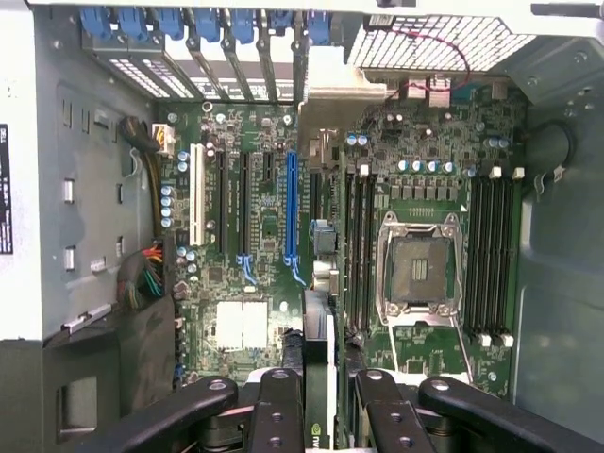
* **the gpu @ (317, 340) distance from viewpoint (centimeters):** 13.3
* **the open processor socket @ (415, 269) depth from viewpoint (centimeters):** 33.3
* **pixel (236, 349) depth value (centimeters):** 33.0
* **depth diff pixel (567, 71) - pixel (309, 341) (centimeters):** 9.9
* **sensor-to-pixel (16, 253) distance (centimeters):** 18.4
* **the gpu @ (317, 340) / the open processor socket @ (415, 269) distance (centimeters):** 22.2
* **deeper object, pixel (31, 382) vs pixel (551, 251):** pixel (551, 251)
